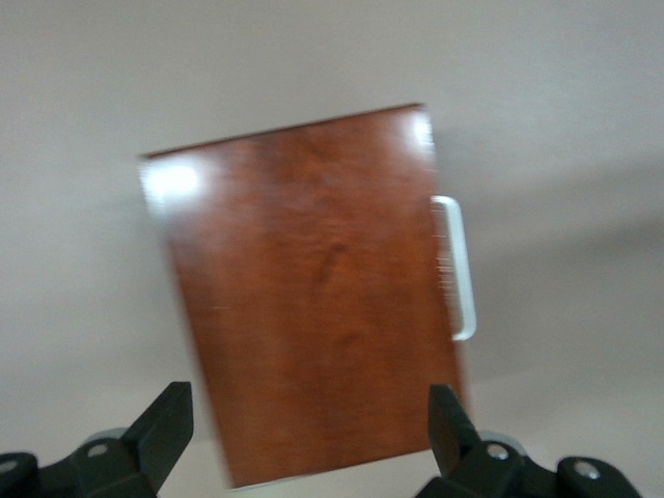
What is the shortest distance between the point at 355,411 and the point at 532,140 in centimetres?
46.0

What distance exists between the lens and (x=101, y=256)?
574 millimetres

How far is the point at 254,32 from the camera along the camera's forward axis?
54.2cm

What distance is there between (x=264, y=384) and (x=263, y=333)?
5.2 centimetres

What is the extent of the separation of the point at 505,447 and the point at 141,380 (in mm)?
619

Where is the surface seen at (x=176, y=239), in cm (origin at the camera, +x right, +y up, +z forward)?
(-14.5, 1.3, 36.7)

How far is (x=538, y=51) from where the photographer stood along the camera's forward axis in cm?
56.8

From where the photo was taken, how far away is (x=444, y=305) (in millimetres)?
394

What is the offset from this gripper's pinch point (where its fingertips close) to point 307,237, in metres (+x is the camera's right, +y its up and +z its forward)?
(-0.015, 0.077, 0.210)

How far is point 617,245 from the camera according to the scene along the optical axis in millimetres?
617

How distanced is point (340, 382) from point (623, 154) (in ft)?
1.786

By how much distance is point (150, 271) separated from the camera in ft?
1.908

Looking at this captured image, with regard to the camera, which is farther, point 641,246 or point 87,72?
point 641,246

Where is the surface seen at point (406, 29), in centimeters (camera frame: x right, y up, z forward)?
(9.8, 31.0, 55.2)

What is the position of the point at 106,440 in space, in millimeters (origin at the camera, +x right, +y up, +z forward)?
(-65, -53, 114)

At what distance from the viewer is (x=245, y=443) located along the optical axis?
40.2 centimetres

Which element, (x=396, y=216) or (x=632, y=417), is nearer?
(x=396, y=216)

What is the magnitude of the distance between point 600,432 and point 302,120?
0.693m

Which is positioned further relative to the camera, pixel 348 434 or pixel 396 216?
pixel 348 434

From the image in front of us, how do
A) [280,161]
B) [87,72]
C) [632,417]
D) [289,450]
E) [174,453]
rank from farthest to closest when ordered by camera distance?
[632,417]
[87,72]
[289,450]
[280,161]
[174,453]

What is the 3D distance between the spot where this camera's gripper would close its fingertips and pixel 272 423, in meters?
0.264

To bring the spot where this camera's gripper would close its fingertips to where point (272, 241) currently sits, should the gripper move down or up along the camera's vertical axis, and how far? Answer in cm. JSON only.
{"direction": "up", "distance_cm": 7.4}

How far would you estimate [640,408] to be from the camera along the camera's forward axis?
0.660 meters

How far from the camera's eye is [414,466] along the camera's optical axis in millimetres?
656

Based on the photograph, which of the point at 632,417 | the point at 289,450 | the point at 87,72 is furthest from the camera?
the point at 632,417

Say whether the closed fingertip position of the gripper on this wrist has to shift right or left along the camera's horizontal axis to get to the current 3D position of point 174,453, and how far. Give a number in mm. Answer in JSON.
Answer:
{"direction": "left", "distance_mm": 45}

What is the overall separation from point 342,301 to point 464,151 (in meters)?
0.330
